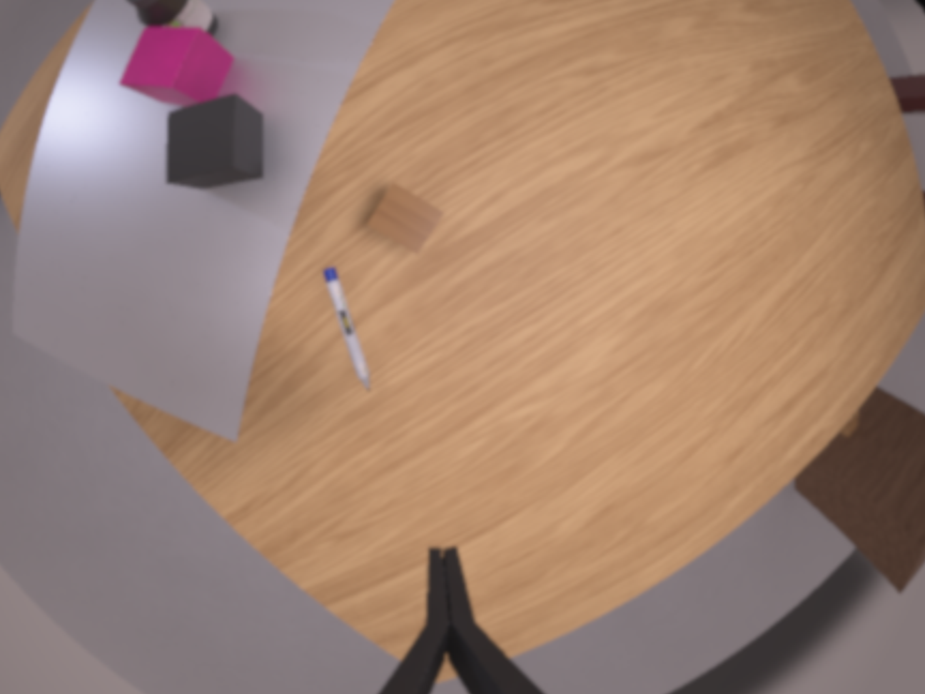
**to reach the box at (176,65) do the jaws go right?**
No

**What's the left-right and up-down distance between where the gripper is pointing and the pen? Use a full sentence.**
Depth aside, aligning with the pen needs a move of 6.0 cm left and 3.2 cm up.

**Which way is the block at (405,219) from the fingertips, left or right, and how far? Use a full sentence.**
To line the gripper up with the block at (405,219), it needs to move 1.2 cm left.

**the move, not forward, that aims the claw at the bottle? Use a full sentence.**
Lining the jaws up with the bottle requires a translation of 19.4 cm left and 31.2 cm up.

